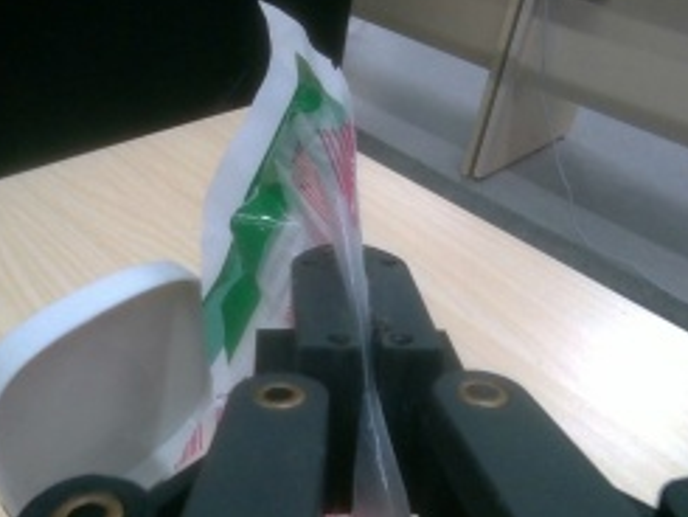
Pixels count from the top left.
Is point (518, 167) further back in the scene than point (568, 60)? Answer yes or no.
yes
I need the depth offset of point (636, 422) relative to point (161, 459), please. [meters] Reply in plain English.
0.19 m farther.
What's the distance from my viewpoint to point (593, 161) in meters? Reply in plain English.
It's 2.28 m away.
From this vantage point, how far off is point (391, 436) in meters? Reply in plain English.
The depth is 0.08 m.
Distance of point (672, 147) from the lens in meters? Reply in plain English.
Depth: 2.44 m.
